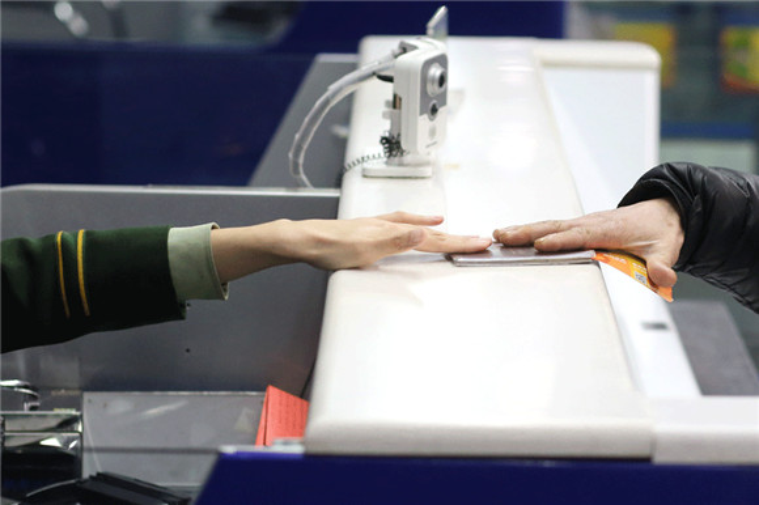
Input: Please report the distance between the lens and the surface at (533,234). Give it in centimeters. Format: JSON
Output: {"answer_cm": 167.4}
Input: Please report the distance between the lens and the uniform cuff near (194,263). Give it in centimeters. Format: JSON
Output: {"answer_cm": 162.9}
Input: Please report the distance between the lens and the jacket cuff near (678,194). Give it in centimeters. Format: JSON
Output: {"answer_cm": 178.4}
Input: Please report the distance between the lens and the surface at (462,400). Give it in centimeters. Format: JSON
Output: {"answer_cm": 135.3}
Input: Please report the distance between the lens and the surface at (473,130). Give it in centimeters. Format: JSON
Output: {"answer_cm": 216.4}
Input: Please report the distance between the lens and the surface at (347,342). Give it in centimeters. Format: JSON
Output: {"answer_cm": 144.8}
